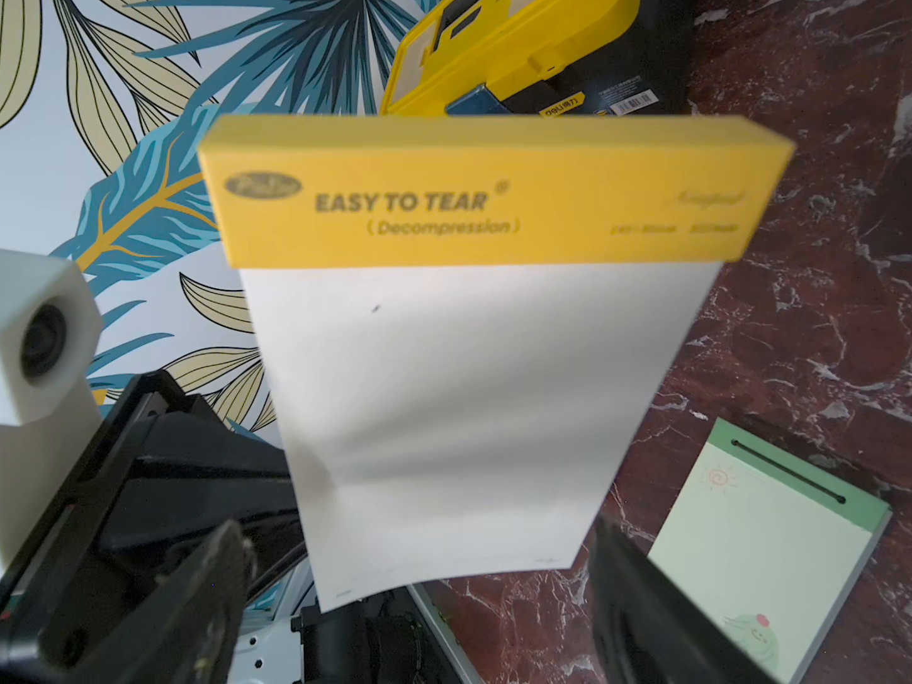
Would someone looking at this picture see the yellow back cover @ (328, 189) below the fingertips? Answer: no
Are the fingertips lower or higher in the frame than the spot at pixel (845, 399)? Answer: lower
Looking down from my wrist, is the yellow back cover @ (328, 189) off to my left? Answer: yes
